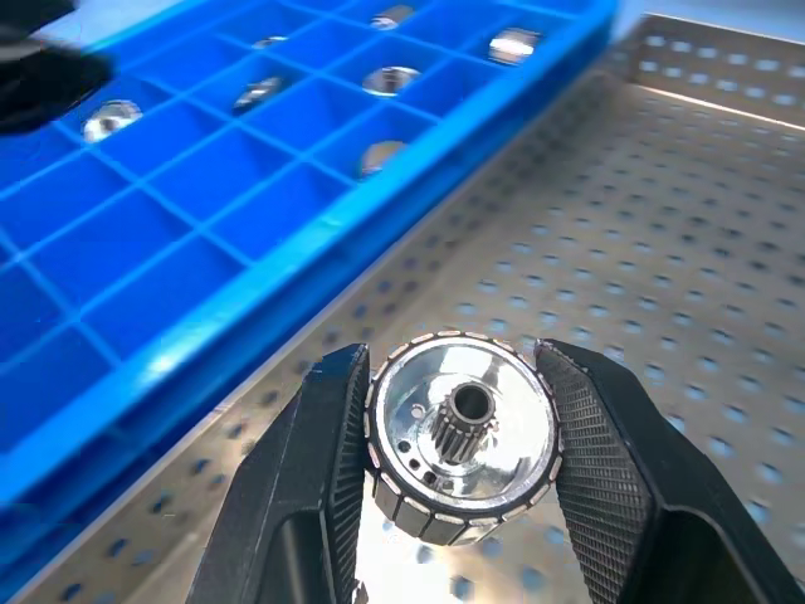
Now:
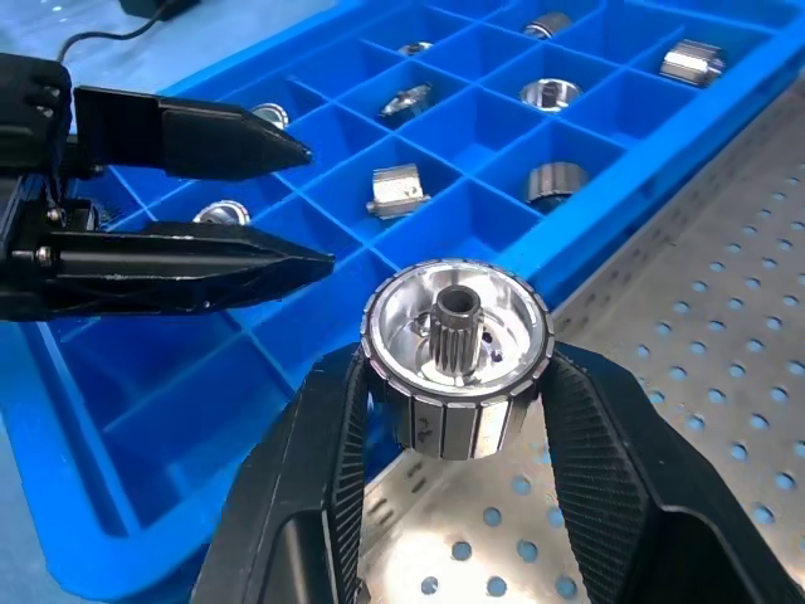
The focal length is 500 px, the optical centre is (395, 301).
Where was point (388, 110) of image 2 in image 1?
[240, 102]
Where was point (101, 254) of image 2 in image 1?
out of view
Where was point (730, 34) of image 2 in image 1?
[544, 22]
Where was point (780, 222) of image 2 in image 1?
[593, 186]
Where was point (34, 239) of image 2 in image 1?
out of view
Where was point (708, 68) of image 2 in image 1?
[528, 52]
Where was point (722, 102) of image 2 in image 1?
[523, 78]
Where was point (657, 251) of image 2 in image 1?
[483, 217]
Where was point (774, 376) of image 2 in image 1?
[580, 320]
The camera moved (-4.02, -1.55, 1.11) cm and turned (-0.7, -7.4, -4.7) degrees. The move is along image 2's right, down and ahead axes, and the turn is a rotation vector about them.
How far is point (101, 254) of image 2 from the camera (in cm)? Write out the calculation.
In image 1: out of view, so can't triangulate
Estimated depth: about 12.0 cm
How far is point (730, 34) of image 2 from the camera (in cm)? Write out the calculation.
In image 1: (544, 22)
Lens distortion: small
With the camera's turn undone = (544, 22) rotated by (0.7, 7.4, 4.7) degrees = (643, 16)
Shift in x = 643 - 730 = -87 px
Pixels from centre = 643 - 395 = 248 px
Depth = (focal length * move right - pixels from centre * move ahead) / shift = (500 * (-4.02) - 248 * 1.11) / (-87) = (-2010 - 275.28) / (-87) = -2285.28 / (-87) = 26.3 cm
